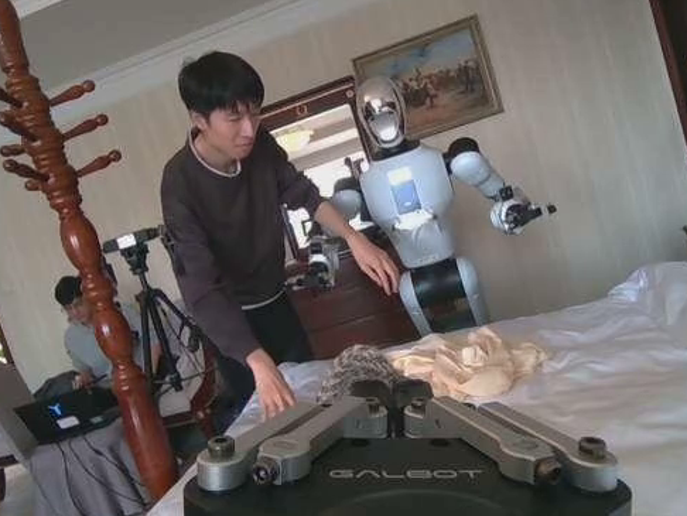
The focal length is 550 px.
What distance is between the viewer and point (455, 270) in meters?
1.87

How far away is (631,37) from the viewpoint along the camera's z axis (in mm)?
3218

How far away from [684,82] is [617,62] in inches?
15.36

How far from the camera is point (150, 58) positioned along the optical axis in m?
3.77

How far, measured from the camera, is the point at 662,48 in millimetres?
3171

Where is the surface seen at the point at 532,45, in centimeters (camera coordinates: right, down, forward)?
(114.8, -128.9, 333.1)

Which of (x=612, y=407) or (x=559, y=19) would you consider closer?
(x=612, y=407)

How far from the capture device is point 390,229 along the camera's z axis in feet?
6.02

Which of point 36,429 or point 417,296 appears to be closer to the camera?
point 417,296

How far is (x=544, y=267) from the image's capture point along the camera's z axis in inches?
136.69

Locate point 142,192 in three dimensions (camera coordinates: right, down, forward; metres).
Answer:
(-1.404, -0.454, 3.912)

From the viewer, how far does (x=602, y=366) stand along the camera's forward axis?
3.504ft

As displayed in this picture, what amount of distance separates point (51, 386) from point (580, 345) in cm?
366.6

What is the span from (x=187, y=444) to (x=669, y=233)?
10.407ft

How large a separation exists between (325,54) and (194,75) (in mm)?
2483

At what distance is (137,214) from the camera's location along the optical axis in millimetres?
3938

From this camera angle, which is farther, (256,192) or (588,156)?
(588,156)

